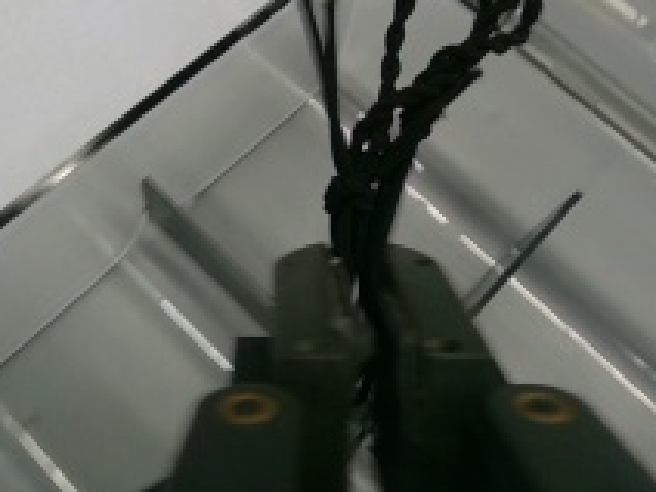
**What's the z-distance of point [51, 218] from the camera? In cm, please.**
13.8 centimeters

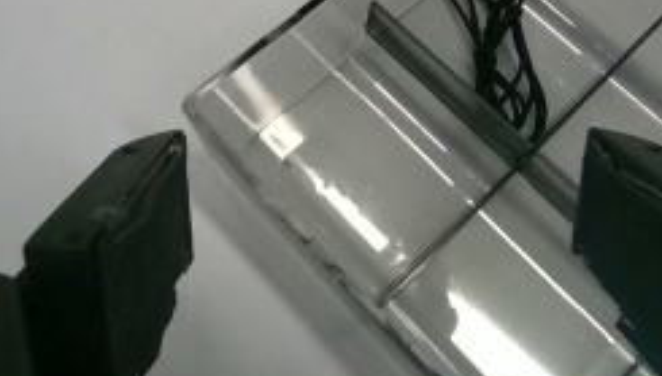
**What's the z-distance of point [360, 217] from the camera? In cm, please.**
16.9 centimeters

